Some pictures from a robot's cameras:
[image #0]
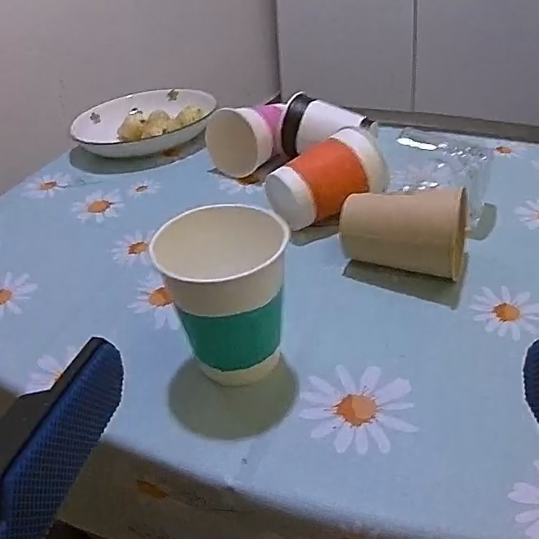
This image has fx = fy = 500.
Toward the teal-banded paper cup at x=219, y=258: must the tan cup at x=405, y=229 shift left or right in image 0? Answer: left
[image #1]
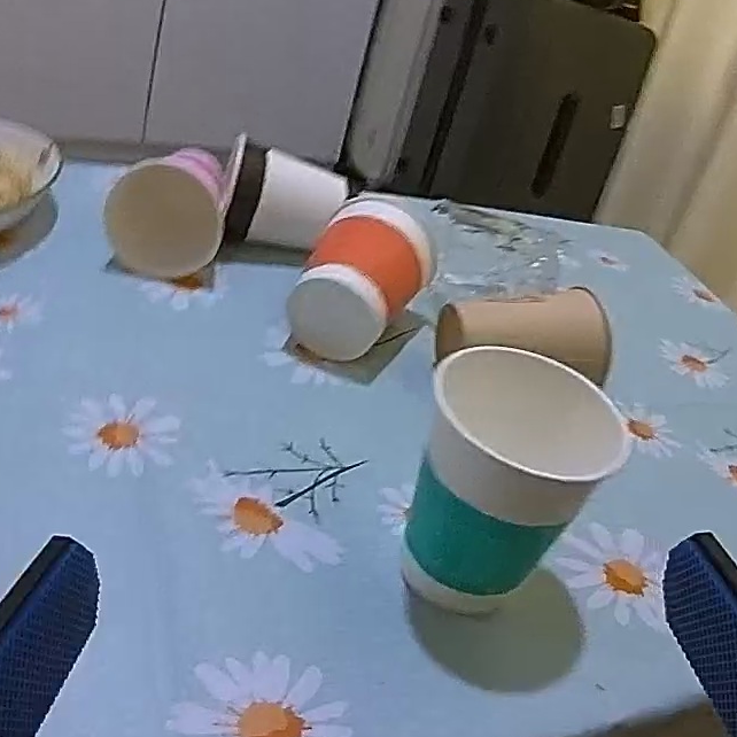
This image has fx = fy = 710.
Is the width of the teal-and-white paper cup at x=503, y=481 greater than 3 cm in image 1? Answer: yes
